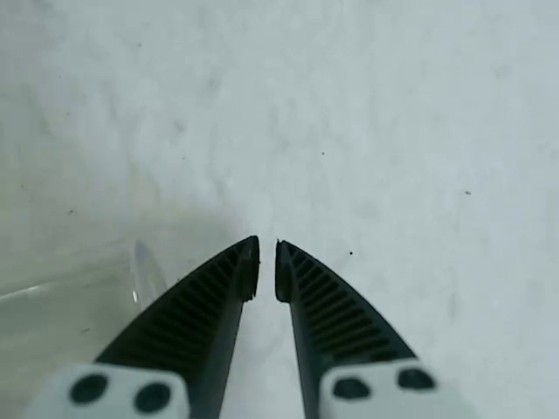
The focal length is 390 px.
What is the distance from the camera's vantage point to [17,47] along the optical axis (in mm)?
142

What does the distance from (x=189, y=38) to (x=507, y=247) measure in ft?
0.497

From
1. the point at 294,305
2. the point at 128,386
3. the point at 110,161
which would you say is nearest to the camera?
the point at 128,386

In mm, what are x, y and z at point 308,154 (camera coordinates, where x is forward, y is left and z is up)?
(154, -8, 21)

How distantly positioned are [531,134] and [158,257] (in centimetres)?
16.0

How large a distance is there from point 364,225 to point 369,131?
38 mm

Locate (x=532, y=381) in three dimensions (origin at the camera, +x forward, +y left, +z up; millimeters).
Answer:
(162, -100, -70)

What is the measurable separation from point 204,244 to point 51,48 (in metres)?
0.091

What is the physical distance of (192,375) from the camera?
0.263 feet

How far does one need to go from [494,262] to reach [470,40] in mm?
93

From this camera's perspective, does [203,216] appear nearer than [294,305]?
No

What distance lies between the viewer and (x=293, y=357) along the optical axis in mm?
148

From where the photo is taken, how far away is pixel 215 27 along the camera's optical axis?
152 millimetres

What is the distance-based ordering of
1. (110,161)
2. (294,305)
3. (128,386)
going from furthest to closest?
(110,161) > (294,305) > (128,386)

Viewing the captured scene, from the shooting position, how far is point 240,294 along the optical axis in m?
0.116

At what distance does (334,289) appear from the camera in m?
0.108

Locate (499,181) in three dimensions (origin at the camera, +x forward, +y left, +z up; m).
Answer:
(0.164, -0.087, 0.012)

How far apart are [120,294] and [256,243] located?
0.175 ft

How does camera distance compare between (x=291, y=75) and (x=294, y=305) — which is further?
(x=291, y=75)

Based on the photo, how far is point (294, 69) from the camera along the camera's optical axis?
6.10 inches

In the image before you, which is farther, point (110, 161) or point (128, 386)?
point (110, 161)

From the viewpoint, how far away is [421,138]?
0.160m

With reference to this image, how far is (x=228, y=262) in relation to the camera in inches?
4.71
